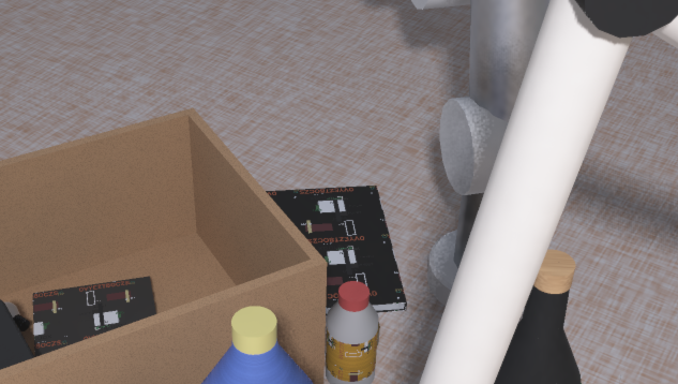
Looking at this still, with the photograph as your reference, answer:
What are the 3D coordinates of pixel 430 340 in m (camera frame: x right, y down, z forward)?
(0.098, 0.159, 1.113)

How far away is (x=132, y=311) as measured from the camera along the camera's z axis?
3.651ft

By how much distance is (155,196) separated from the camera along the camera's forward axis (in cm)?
118.3

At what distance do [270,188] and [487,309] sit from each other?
77.9 cm

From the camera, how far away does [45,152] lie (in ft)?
3.539

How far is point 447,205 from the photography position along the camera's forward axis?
4.284ft

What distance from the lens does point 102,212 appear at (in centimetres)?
115.5

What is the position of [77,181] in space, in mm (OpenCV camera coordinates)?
(-282, -11, 1116)

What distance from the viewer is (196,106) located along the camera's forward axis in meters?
1.475

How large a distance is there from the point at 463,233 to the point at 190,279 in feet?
1.027

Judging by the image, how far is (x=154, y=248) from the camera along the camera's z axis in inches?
47.97

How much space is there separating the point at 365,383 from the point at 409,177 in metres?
0.374

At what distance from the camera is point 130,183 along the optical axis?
1.154 metres

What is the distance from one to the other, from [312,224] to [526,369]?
498 mm

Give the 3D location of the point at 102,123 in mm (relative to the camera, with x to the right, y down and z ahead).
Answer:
(-328, -94, 1433)

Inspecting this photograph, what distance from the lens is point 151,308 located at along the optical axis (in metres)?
1.118
